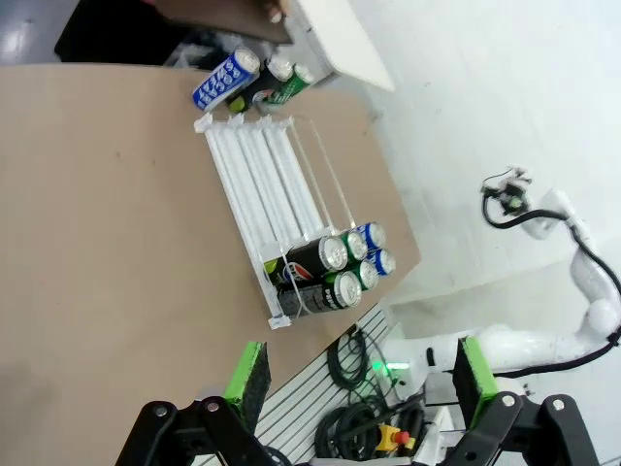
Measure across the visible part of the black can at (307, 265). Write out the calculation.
Actual span ≈ 5.1 cm
Edges: (301, 247), (313, 279)
Apparent span = √((313 - 301)² + (279 - 247)²) = 34 px
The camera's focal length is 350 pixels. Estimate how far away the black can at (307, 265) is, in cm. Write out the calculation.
Depth = focal length × actual span / apparent span = 350 × 5.1 / 34 = 52.5 cm
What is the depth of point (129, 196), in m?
0.444
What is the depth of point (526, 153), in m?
1.548
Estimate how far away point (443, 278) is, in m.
1.975
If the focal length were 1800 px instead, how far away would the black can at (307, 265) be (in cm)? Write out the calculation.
Depth = focal length × actual span / apparent span = 1800 × 5.1 / 34 = 270.0 cm
